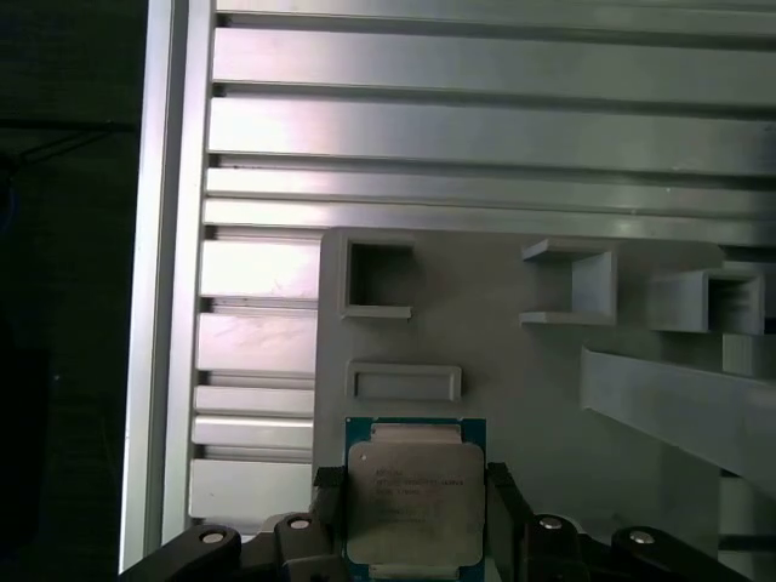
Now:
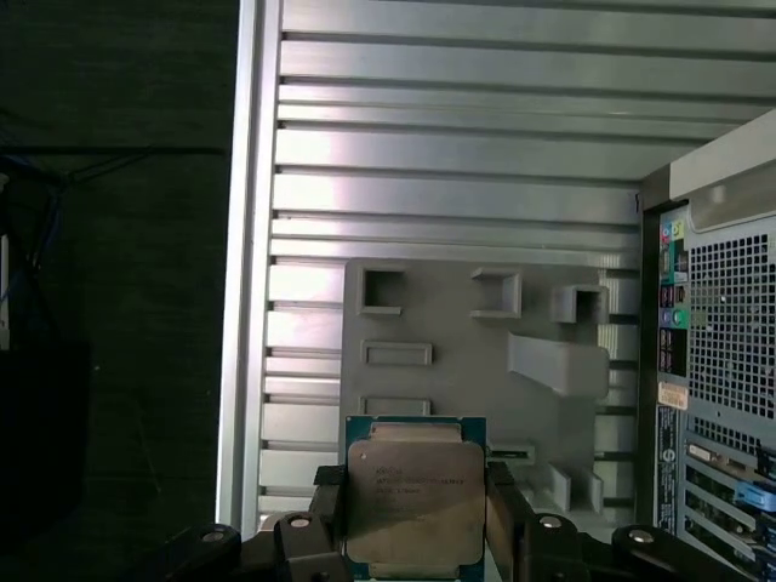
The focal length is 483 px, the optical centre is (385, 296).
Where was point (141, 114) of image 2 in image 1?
[107, 88]
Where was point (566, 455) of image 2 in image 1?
hidden
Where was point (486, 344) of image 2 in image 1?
[547, 366]
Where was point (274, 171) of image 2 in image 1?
[211, 94]
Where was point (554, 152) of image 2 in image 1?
[649, 63]
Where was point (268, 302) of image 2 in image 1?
[201, 299]
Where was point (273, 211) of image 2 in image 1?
[209, 156]
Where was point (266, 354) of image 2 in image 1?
[197, 382]
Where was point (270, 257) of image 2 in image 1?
[205, 228]
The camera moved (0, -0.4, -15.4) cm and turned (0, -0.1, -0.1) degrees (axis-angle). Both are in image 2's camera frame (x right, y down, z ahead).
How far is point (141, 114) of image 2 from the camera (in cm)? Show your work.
Same point in image 1: (107, 88)
Lens distortion: small
Corrected for the turn = (107, 88) rotated by (0, 0.1, 0.1) degrees = (108, 88)
Parallax in x = 108 - 141 = -33 px
Pixels from centre = 108 - 385 = -277 px
Depth = (focal length * move right - pixels from centre * move ahead) / parallax = (483 * 0 - (-277) * (-15.4)) / (-33) = (0 - 4265.8) / (-33) = -4265.8 / (-33) = 129.3 cm
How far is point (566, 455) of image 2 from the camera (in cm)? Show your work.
Same point in image 1: hidden, so can't triangulate
Estimated depth ≈ 40.8 cm
